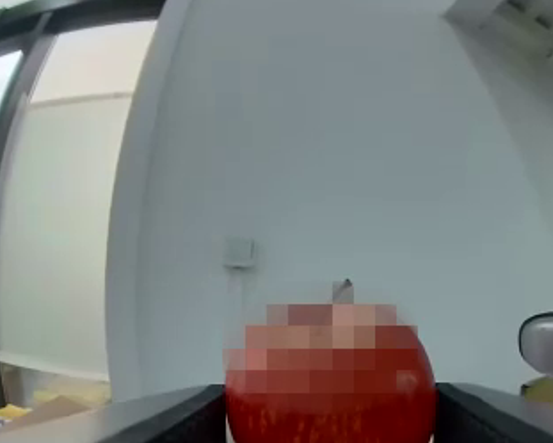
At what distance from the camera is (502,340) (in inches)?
27.74

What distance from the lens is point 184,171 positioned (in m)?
0.763

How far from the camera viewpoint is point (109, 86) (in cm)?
117.8

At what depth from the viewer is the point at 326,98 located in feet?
2.728

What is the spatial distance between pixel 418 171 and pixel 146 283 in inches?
34.96

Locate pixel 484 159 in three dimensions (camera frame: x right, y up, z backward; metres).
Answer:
(0.784, 0.268, -0.843)

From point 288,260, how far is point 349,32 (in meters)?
0.868

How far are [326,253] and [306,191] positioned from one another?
0.614 ft

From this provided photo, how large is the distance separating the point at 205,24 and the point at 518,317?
5.219 feet

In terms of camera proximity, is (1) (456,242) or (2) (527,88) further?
(2) (527,88)

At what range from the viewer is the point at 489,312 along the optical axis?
726 mm

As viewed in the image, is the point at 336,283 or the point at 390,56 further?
the point at 390,56

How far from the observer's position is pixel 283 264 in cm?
72.6

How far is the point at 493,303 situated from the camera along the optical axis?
0.734 m

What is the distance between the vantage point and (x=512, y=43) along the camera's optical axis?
1000 mm

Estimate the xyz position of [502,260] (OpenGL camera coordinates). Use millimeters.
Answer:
(829, -126, -770)

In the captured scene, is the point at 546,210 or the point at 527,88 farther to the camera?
the point at 527,88

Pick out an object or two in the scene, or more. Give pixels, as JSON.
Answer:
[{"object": "apple", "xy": [331, 410]}]
